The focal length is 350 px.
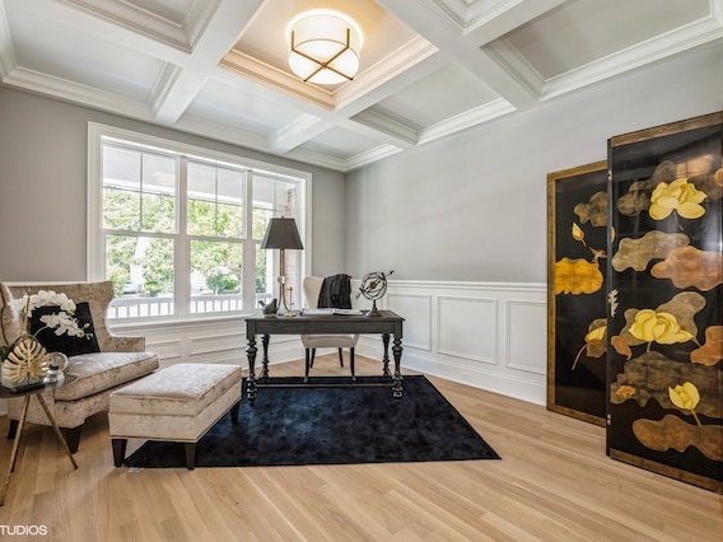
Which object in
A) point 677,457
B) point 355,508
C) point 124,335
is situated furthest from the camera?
point 124,335

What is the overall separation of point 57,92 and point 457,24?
3.21 m

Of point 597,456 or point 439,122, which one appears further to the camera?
point 439,122

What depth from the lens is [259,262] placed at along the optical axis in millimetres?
4320

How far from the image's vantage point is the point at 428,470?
2.03 m

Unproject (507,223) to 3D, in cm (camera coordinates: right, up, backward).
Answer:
(139, 46, -336)

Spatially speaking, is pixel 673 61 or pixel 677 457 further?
pixel 673 61

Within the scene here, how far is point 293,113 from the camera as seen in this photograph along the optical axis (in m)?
3.49

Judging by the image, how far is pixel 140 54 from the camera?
252 cm

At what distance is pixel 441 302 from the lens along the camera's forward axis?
3871 millimetres

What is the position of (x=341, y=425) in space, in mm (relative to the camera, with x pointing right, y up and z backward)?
(-152, -1155, -2576)

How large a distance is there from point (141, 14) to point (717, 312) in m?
3.76

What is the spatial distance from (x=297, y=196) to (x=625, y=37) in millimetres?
3586

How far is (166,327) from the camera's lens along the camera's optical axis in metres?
3.45

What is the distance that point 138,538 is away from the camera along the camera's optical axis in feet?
4.66

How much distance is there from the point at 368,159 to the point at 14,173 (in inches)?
140

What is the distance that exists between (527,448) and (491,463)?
365mm

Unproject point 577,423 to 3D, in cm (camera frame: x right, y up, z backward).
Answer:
(165, -117, -272)

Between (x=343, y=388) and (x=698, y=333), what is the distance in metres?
2.57

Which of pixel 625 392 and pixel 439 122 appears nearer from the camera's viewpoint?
pixel 625 392

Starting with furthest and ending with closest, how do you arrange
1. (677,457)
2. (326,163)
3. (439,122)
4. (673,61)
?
(326,163) → (439,122) → (673,61) → (677,457)

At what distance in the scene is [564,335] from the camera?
292 cm

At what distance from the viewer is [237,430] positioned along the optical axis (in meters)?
2.44
